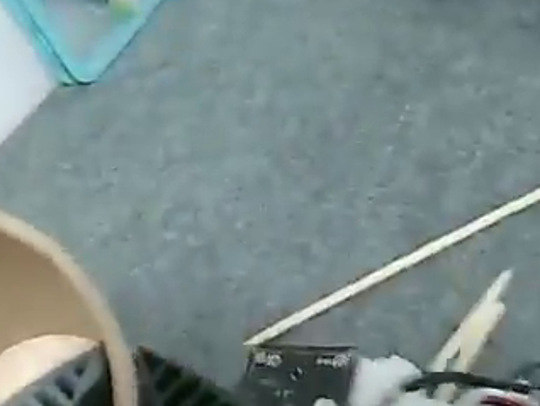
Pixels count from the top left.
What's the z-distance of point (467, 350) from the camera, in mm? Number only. 324
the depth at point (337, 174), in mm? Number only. 379
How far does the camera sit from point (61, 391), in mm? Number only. 107
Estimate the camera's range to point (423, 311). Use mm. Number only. 335
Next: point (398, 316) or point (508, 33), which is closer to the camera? point (398, 316)
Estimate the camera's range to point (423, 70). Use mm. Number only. 412
